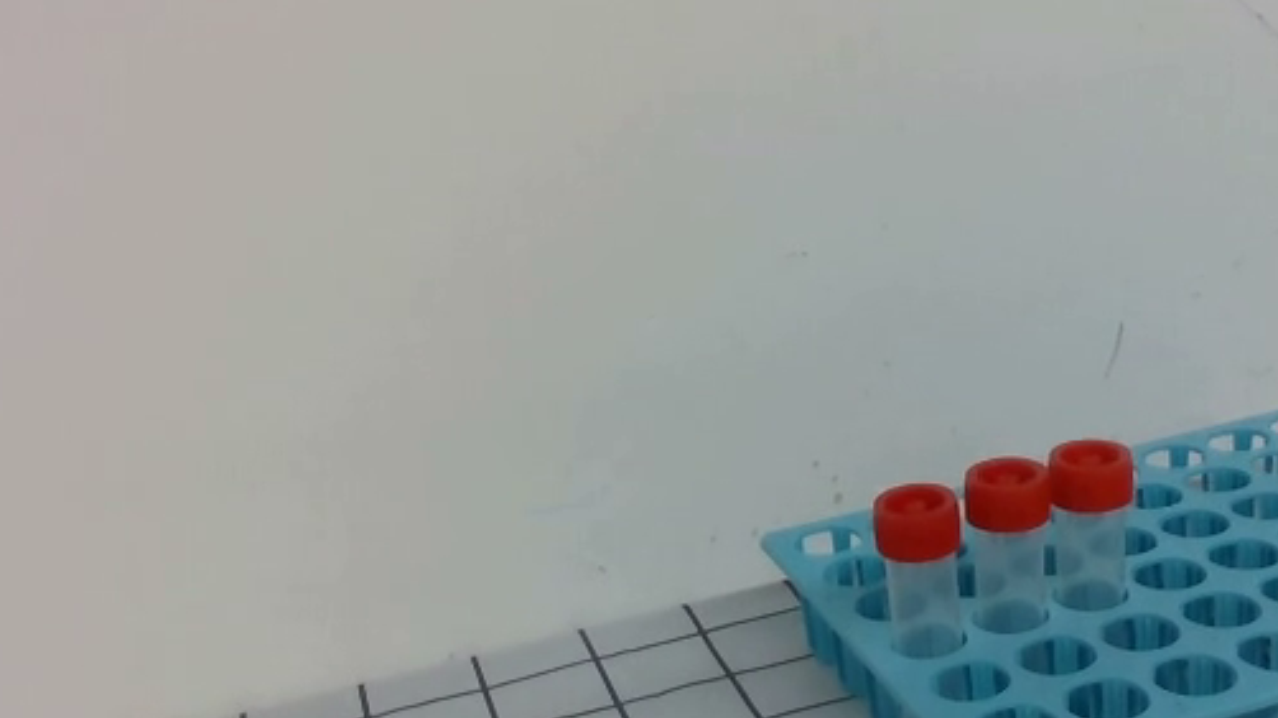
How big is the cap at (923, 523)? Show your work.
Real size ≈ 2.8 cm
Endpoints: (874, 523), (958, 523)
Size in the image = 958 − 874 = 84 px
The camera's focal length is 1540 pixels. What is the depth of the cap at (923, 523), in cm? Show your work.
Depth = focal length × real size / size in the image = 1540 × 2.8 / 84 = 51.3 cm
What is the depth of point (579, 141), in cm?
61.4
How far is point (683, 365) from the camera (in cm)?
66.5
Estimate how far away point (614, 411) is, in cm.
66.2
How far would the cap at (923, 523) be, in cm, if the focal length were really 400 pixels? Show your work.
Depth = focal length × real size / size in the image = 400 × 2.8 / 84 = 13.3 cm
